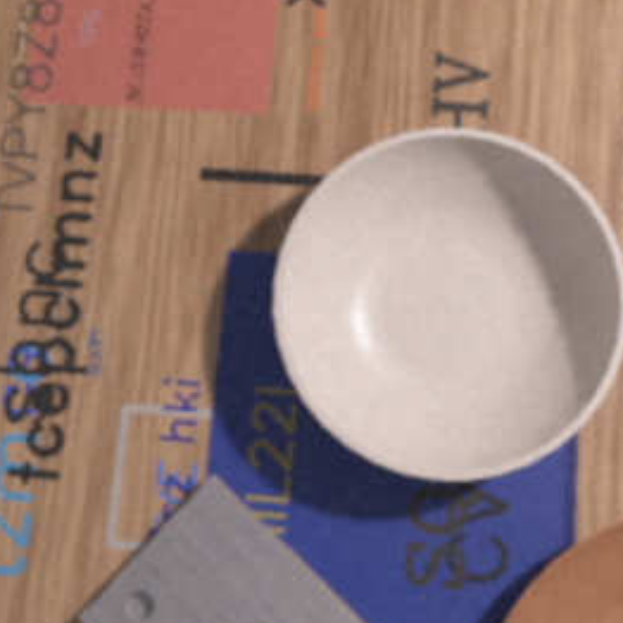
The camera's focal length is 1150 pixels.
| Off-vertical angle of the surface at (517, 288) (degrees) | 87 degrees |
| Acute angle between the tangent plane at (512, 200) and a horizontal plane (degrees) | 47 degrees |
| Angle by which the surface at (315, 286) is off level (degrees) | 52 degrees |
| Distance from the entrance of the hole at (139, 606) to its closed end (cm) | 0.6 centimetres |
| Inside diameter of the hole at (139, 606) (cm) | 1.1 centimetres |
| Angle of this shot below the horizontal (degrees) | 81 degrees |
